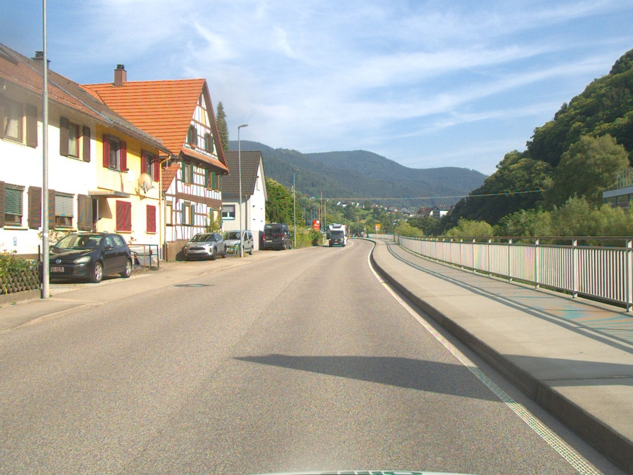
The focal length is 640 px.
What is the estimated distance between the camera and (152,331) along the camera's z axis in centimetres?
1051

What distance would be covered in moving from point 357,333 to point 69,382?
484cm

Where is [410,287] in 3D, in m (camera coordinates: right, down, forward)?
(2.57, 1.30, 17.33)

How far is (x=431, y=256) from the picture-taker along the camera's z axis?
3414 cm

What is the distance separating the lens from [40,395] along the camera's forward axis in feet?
20.7

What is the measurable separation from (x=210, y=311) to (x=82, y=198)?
13532 millimetres

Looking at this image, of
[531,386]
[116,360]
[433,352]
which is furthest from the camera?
[433,352]

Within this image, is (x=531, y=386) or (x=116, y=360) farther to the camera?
(x=116, y=360)

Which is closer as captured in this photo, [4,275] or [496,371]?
[496,371]

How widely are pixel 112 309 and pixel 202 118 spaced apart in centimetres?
3126

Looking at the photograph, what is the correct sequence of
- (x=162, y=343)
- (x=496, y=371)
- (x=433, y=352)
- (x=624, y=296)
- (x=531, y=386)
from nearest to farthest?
1. (x=531, y=386)
2. (x=496, y=371)
3. (x=433, y=352)
4. (x=162, y=343)
5. (x=624, y=296)

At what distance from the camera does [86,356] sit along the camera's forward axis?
325 inches

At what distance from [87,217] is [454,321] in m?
18.4

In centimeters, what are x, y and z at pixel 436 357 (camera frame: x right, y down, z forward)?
(154, 147, 815)

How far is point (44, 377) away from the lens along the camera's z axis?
7195mm

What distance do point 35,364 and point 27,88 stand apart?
14641 mm

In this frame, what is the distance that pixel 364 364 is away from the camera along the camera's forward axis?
25.7ft

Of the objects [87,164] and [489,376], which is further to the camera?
[87,164]

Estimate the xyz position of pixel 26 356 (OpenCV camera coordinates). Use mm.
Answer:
(-3704, 1452, 8307)

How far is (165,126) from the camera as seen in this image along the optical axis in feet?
132

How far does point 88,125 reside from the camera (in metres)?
25.4

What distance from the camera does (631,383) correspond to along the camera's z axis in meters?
5.79

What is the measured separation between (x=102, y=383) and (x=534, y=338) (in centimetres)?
533
